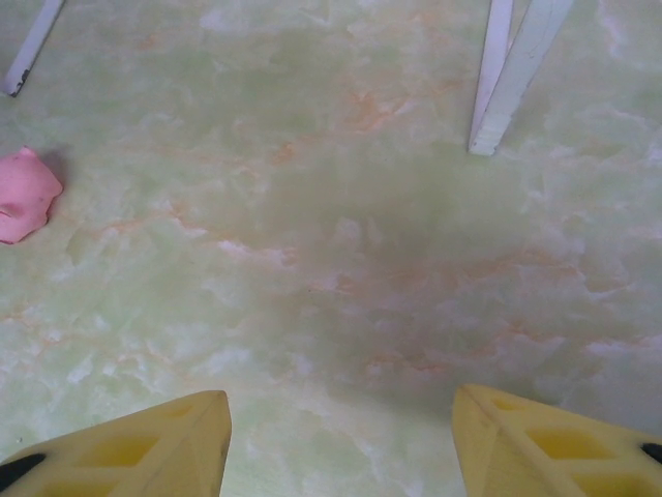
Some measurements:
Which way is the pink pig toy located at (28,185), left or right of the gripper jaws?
Left.

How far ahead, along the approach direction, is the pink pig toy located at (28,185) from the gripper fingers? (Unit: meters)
About 0.128 meters.

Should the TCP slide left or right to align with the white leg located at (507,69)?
Right.

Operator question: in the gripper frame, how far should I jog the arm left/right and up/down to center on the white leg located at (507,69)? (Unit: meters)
0.061 meters to the right; 0.070 meters up.

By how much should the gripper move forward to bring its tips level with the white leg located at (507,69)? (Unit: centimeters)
About 9.0 centimeters.

